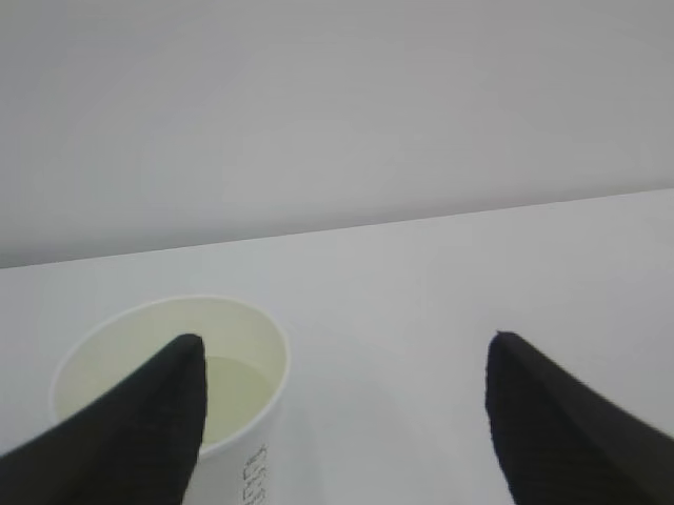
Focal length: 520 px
How far does point 365,348 lie from the point of view of this shot?
(A) 66.3 centimetres (B) 36.5 centimetres (C) 120.2 centimetres
(B)
Please determine how far apart point 260,243 and point 591,158 are.
(A) 21.2 centimetres (B) 37.0 centimetres
(B)
Estimate how far from the lens point 260,243 is.
(A) 80.2 centimetres (B) 48.9 centimetres (C) 29.8 centimetres
(B)
Depth estimate for point 518,326, please.
(A) 38.7 centimetres (B) 65.0 centimetres
(A)
How far is point 365,348 away from point 518,326?
(A) 23.8 centimetres (B) 2.8 centimetres (C) 5.8 centimetres (D) 11.7 centimetres
(D)
Tell me the distance between point 587,129 and point 605,114.
(A) 1.2 centimetres (B) 2.2 centimetres (C) 0.6 centimetres
(B)
